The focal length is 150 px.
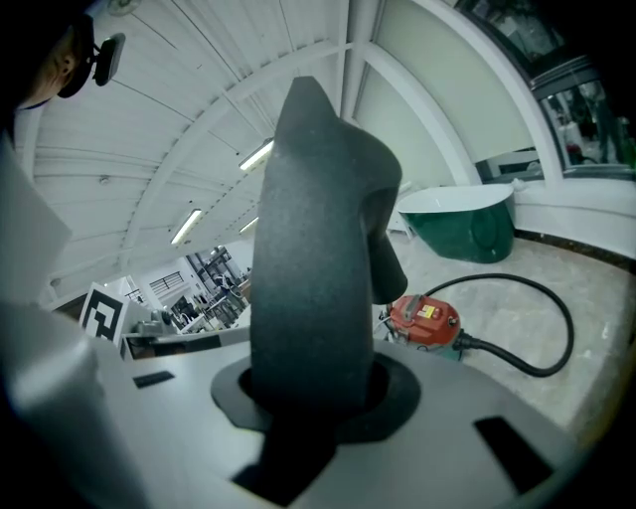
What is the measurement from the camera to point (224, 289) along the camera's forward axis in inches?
177.45

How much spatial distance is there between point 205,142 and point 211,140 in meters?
0.094

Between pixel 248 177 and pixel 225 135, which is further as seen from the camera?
pixel 248 177

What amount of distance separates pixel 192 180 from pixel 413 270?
3.608m

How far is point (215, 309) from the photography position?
13.271ft

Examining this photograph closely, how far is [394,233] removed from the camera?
2896 mm

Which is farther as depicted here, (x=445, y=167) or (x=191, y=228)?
(x=191, y=228)

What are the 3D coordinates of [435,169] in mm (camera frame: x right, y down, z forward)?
(1512, -1104, 1483)

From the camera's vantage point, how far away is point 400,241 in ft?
7.717

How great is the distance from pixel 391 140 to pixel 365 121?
28.84 inches

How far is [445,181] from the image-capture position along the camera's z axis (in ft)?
4.727

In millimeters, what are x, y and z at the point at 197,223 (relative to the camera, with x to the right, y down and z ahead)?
(-3217, -843, 3289)

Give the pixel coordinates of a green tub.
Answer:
[467,224]

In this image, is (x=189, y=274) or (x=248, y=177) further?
(x=189, y=274)

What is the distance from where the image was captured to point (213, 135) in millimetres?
1515

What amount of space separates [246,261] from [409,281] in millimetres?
6751

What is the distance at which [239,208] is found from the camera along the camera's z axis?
4255 mm

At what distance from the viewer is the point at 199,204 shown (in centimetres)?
271.5
